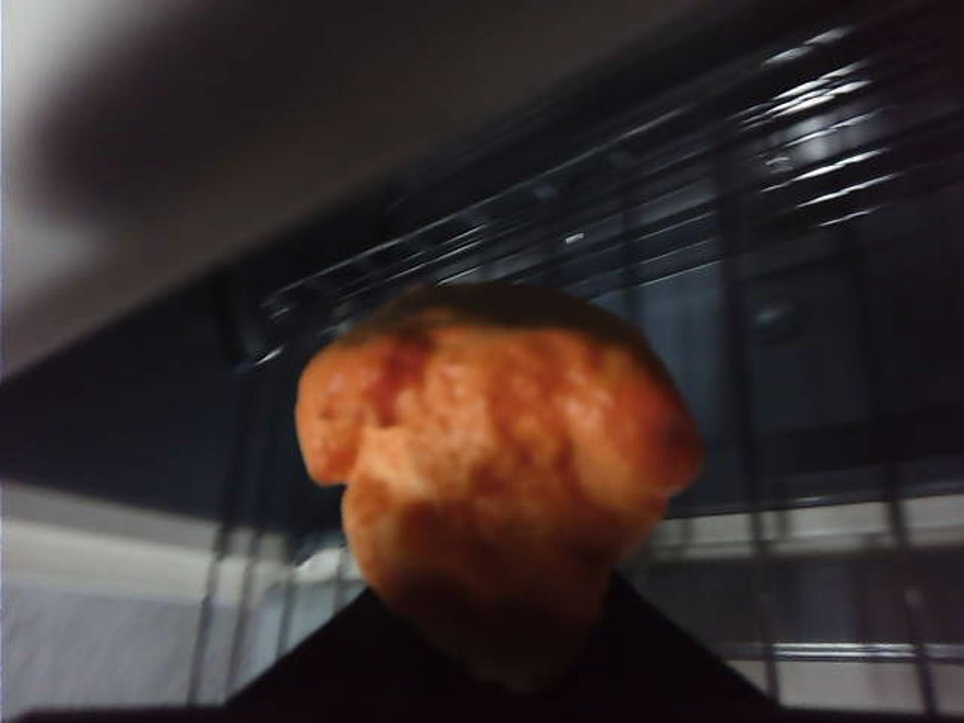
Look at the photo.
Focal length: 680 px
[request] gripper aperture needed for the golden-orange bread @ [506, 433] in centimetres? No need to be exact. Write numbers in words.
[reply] four centimetres
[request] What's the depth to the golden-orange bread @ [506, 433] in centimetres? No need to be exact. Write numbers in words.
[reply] seven centimetres
